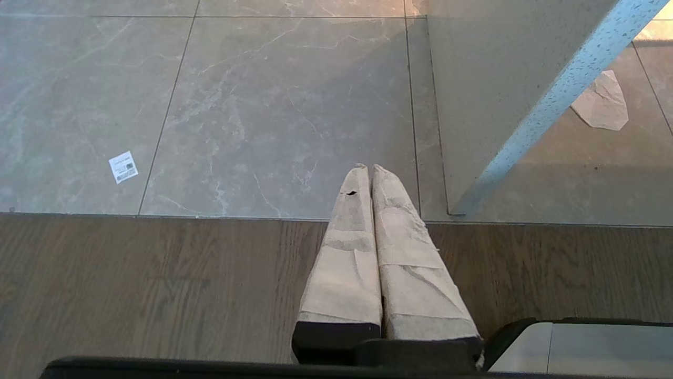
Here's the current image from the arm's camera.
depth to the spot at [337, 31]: 96.1 cm
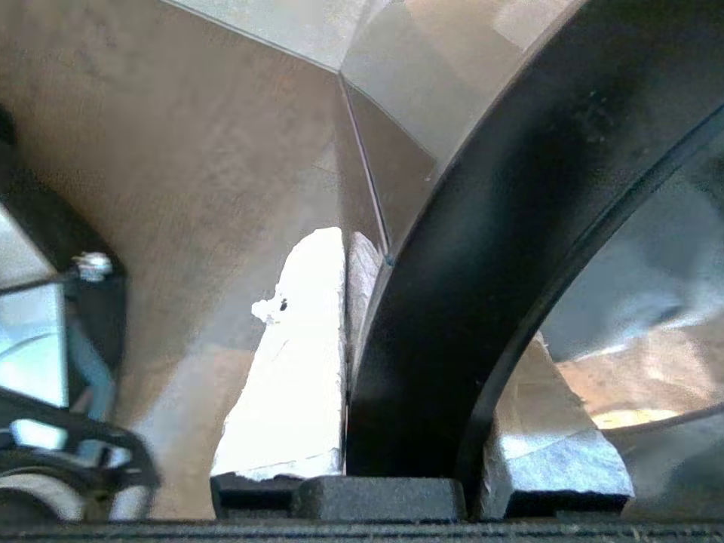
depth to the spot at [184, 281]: 77.3 cm
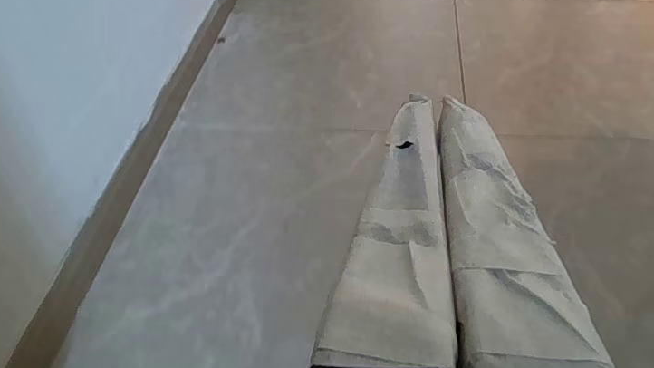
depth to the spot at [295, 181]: 109.0 cm
